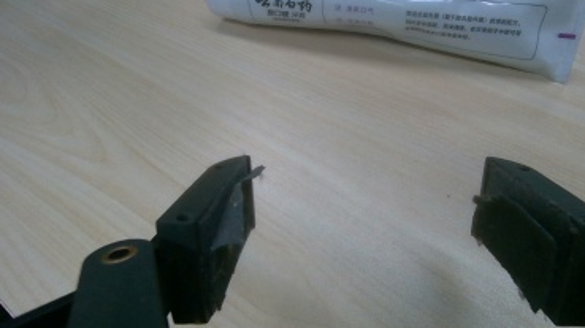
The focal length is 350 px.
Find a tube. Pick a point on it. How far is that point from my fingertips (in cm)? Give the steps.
Where the fingertips would meet: pixel (361, 173), depth ≈ 11.2 cm
Tube: pixel (395, 15), depth ≈ 16.8 cm
Ahead = object depth - fingertip depth = 16.8 - 11.2 = 5.6 cm
Right of the fingertips ≈ 2.1 cm
Down from the fingertips ≈ -7.4 cm
Total distance = √(ahead² + right² + down²) = √(5.6² + 2.1² + (-7.4)²) = 9.5 cm
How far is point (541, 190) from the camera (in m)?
0.074
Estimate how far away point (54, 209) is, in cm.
15.1
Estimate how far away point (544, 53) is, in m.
0.162
